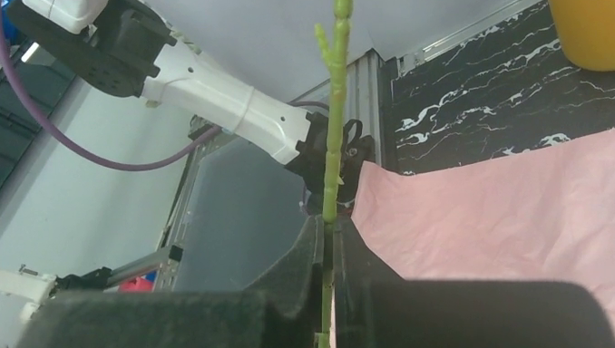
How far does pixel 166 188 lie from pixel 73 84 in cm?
79.1

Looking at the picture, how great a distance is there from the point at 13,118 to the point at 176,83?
7.054ft

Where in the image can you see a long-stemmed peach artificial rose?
(337,86)

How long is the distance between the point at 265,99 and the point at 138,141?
85.54 inches

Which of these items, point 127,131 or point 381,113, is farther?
point 127,131

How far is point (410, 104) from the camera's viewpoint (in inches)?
24.80

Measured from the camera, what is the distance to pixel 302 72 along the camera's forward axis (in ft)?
2.737

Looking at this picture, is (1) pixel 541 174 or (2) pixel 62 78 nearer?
(1) pixel 541 174

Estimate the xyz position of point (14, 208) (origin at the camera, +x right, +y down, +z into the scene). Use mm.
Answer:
(-1406, 168, 1989)

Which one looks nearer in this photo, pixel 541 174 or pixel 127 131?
pixel 541 174

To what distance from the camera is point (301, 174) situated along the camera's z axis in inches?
21.01

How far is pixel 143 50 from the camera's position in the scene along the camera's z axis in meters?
0.431

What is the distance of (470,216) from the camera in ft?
1.487

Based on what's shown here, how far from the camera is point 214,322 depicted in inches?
1.27

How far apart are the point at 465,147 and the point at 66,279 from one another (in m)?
0.951

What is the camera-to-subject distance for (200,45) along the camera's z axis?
2.635 ft

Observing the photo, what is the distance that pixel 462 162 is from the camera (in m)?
0.505

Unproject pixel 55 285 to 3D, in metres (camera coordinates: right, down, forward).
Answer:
(-0.571, 0.255, 0.933)
